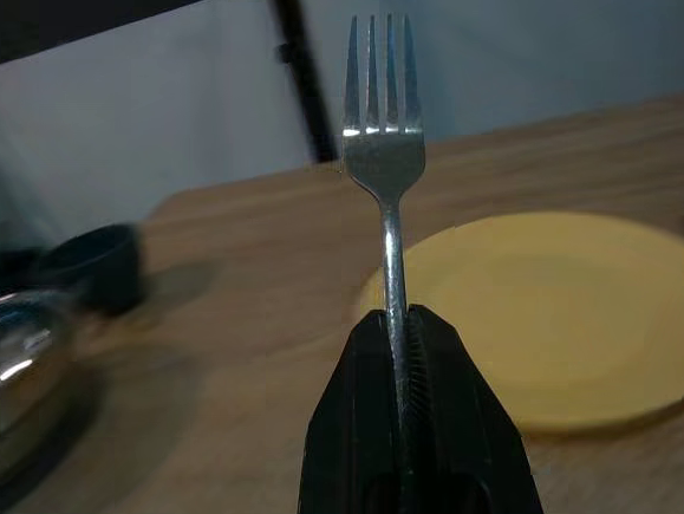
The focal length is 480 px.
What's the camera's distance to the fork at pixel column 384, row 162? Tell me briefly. That's 12.7 centimetres.
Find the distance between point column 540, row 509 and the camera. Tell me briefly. It's 6.1 centimetres away.
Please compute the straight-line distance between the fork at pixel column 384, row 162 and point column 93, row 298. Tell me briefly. Roughly 35.2 centimetres.
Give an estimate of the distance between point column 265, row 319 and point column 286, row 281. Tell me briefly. They're about 5.4 centimetres apart.
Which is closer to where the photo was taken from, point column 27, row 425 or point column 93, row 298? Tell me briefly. Point column 27, row 425, by the look of it.
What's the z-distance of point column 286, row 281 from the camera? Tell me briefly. Looks like 41.3 centimetres.
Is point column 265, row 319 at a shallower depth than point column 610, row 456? no
